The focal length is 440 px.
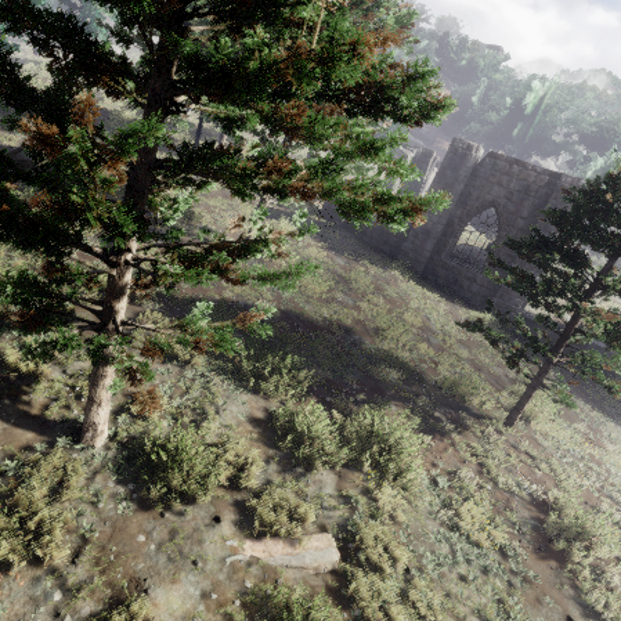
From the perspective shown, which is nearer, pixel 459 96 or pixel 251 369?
pixel 251 369

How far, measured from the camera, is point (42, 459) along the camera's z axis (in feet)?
21.2

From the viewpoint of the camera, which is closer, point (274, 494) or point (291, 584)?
point (291, 584)

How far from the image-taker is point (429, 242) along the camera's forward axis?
70.4ft

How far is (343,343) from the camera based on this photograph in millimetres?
13281

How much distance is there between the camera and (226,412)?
879 centimetres

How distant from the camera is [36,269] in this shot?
1069cm

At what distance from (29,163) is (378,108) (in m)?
16.9

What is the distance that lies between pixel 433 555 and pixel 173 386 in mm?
5654

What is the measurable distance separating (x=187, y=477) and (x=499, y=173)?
18.8 metres

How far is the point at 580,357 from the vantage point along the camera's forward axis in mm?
11010

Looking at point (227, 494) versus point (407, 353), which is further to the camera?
point (407, 353)

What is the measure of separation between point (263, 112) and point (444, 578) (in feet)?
24.6

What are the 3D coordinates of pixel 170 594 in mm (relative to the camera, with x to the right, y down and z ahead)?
(-1791, 3610, 5472)

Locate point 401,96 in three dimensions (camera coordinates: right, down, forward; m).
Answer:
(1.01, -2.42, 5.13)

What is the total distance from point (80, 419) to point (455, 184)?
60.7 ft

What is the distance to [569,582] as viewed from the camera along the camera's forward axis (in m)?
8.63

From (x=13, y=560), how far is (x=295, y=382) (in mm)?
6340

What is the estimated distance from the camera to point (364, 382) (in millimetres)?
11930

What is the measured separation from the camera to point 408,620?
21.8ft

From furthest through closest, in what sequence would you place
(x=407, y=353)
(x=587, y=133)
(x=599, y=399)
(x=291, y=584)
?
(x=587, y=133) > (x=599, y=399) > (x=407, y=353) > (x=291, y=584)

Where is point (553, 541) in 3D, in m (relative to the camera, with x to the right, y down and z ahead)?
(4.85, 4.65, 9.28)

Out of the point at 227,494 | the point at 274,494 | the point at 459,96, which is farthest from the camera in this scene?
the point at 459,96
